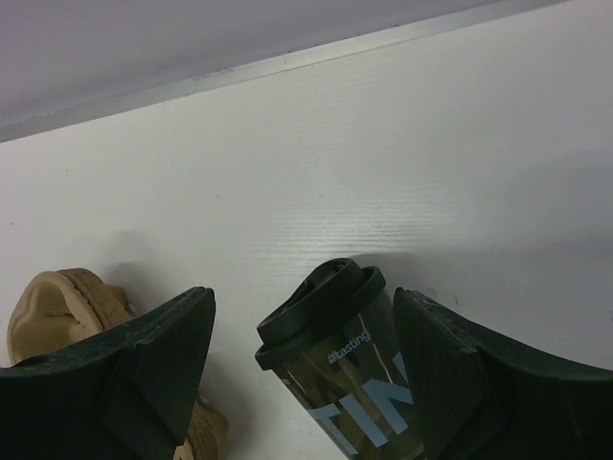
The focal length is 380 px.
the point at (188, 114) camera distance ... 328 millimetres
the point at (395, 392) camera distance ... 177 millimetres
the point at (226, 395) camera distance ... 310 millimetres
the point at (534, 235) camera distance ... 222 millimetres
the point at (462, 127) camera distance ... 239 millimetres
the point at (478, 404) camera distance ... 76 millimetres
